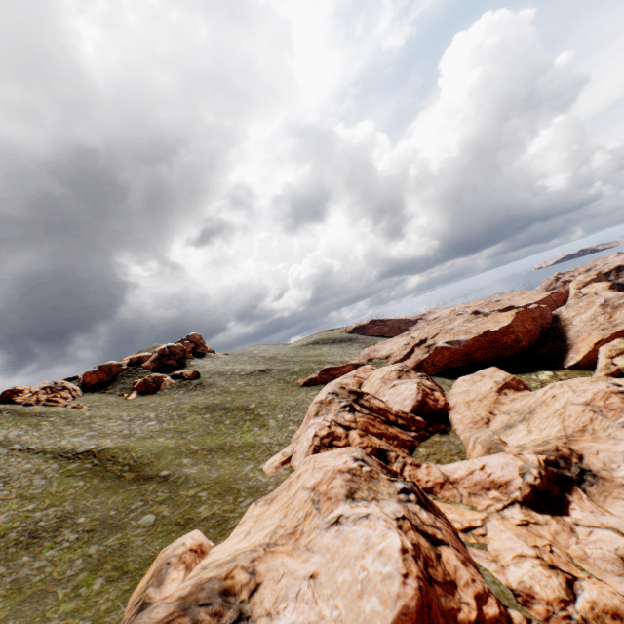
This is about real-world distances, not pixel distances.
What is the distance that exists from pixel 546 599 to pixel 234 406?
44594 mm

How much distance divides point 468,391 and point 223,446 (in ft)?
111

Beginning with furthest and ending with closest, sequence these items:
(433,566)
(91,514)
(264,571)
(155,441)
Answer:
(155,441), (91,514), (264,571), (433,566)

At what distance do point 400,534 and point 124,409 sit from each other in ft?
173

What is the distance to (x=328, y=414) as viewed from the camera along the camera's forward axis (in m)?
35.7

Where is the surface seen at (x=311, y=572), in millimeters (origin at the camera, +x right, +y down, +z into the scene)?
(-25, 13414, 16047)

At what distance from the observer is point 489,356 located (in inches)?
2562

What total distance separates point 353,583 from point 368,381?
40966 mm

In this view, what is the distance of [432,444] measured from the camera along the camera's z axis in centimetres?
3528

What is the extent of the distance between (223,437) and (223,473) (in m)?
9.06

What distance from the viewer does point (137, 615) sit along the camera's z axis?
51.9 ft

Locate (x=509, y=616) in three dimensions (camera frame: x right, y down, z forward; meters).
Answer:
(10.10, 15.58, 15.95)

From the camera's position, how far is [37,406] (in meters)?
49.8

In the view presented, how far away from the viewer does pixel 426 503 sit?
810 inches

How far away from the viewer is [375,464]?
79.6 ft

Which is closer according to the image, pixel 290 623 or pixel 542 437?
pixel 290 623

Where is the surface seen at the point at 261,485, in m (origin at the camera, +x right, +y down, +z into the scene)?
(-4.85, 16.71, 30.12)

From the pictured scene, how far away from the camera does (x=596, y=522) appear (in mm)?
20719

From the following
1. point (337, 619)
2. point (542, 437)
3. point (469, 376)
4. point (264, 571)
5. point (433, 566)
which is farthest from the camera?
point (469, 376)

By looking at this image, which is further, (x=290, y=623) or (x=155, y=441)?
(x=155, y=441)

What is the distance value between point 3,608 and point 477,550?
2934cm

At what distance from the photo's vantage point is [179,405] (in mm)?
55031

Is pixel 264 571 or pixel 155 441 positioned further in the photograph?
pixel 155 441
